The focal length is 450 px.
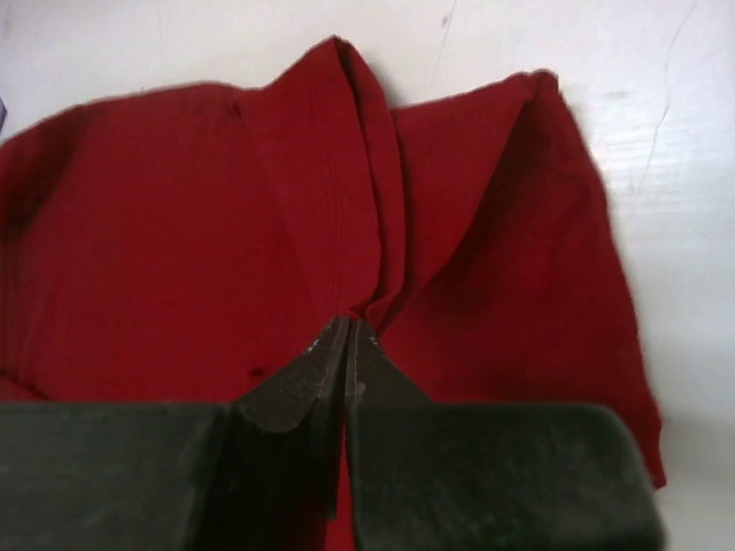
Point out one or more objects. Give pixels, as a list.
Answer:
- cloth (379,230)

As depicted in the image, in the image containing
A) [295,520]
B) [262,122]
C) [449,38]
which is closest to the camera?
[295,520]

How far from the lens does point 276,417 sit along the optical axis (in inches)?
2.79

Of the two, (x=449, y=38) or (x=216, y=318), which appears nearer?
(x=449, y=38)

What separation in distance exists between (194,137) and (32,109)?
293 mm

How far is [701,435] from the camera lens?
186mm

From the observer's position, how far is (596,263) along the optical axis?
20.1cm

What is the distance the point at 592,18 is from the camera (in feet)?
0.67

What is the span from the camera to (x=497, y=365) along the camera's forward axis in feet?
0.73

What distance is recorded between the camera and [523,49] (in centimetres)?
22.1

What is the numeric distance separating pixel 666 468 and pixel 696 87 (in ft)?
0.53

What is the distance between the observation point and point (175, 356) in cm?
34.2

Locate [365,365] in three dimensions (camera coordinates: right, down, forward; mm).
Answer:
(0, 19, 102)

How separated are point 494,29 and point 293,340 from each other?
21.0cm

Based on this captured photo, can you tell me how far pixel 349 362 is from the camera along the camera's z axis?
109mm

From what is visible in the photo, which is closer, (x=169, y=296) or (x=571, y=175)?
(x=571, y=175)

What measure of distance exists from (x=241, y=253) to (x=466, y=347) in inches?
6.64

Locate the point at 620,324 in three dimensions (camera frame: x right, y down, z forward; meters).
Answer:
(0.111, 0.018, 0.195)
